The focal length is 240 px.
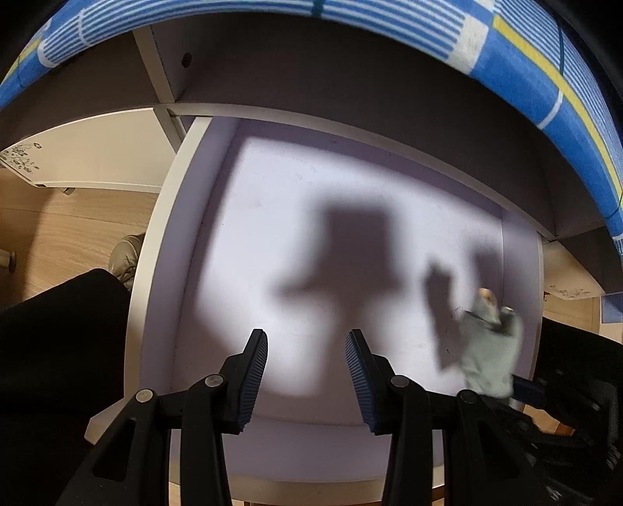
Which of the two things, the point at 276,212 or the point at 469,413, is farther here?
the point at 276,212

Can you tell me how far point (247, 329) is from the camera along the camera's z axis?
21.3 cm

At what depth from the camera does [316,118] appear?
152 millimetres

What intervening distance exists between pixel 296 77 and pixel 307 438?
1.070 ft

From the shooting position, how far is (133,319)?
13.4 centimetres

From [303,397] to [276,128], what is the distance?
29.4 centimetres

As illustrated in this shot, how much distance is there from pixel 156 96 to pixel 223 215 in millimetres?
135

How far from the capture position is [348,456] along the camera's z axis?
175 mm

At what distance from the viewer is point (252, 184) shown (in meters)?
0.231

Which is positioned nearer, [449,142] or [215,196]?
[449,142]

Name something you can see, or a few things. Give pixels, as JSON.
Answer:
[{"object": "cloth", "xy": [488, 350]}]

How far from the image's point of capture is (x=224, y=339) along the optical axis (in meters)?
0.209

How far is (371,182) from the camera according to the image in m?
0.251

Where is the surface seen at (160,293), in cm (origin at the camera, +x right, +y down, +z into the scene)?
(-11.0, 1.6, 15.6)

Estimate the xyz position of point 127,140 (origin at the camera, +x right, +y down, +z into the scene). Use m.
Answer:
(-0.177, -0.129, 0.162)

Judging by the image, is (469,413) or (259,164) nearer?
(469,413)

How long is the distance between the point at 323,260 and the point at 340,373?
11.3 cm

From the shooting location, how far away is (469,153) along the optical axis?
171 millimetres
